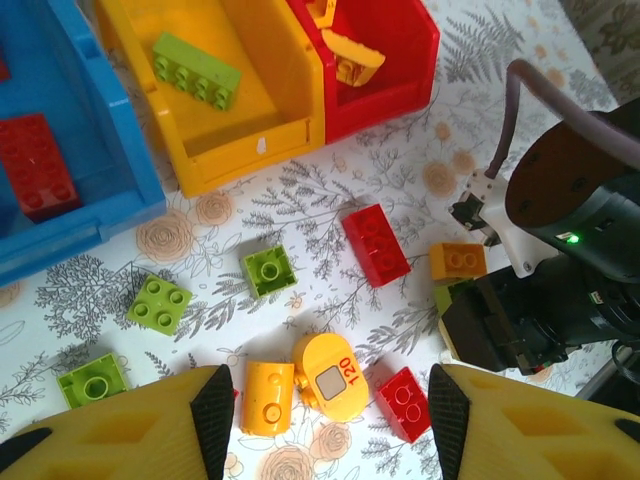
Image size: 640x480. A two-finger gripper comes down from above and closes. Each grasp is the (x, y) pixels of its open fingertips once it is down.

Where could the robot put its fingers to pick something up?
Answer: [[231, 287], [296, 262]]

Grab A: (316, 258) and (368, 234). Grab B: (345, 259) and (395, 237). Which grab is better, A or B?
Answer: B

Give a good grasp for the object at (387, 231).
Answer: [[339, 271], [398, 224]]

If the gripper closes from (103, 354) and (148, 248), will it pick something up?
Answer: No

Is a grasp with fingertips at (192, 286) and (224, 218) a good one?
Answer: No

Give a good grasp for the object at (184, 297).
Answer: [[122, 290], [197, 322]]

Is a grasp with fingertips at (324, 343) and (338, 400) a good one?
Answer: No

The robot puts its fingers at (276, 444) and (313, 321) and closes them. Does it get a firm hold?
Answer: Yes

